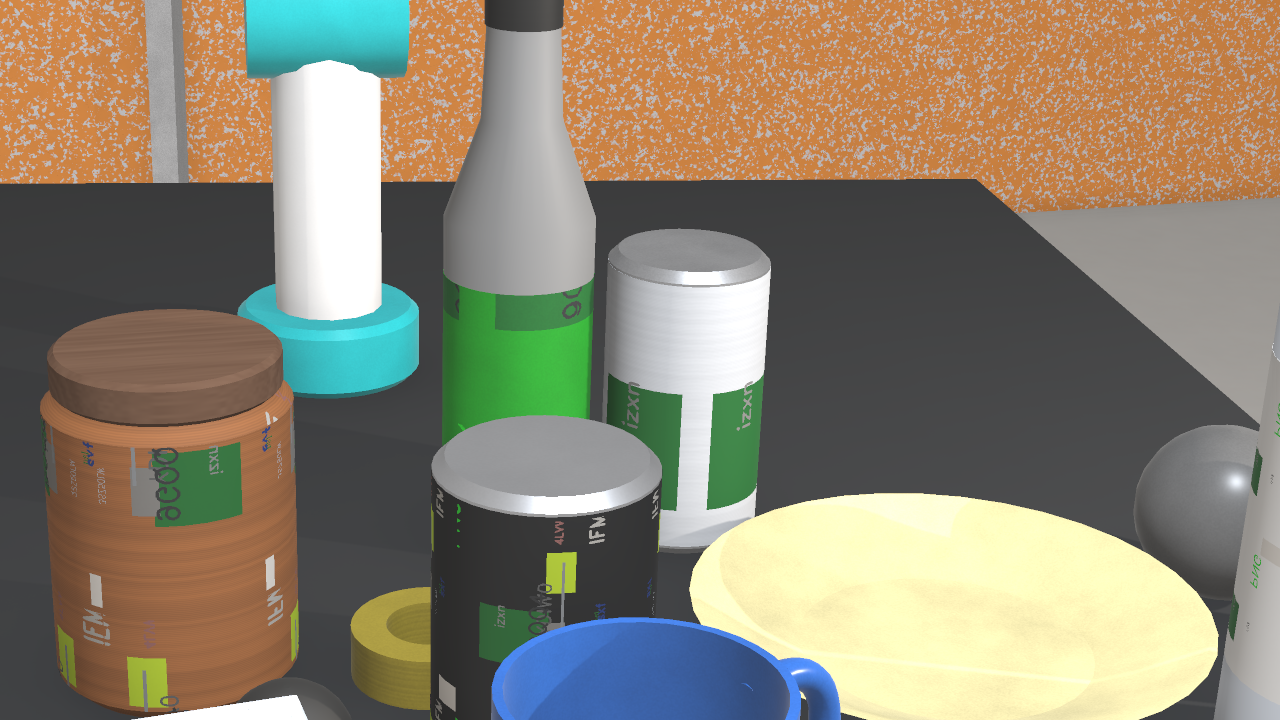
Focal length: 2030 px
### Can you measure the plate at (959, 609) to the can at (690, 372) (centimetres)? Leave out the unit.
14.0

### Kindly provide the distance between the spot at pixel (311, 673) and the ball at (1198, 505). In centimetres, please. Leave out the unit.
34.2

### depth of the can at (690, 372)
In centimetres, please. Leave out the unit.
80.4

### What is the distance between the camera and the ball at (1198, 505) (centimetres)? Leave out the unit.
78.2

